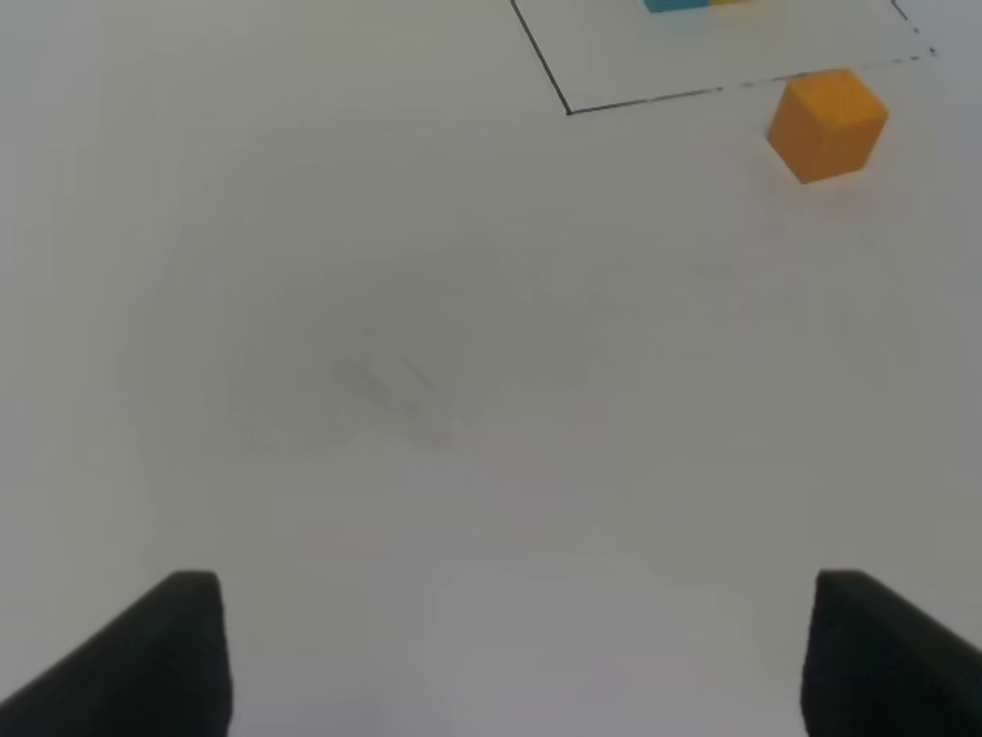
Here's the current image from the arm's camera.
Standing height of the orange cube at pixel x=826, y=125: 39 millimeters
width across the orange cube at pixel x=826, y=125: 60 millimeters
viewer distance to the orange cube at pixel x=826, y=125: 470 millimeters
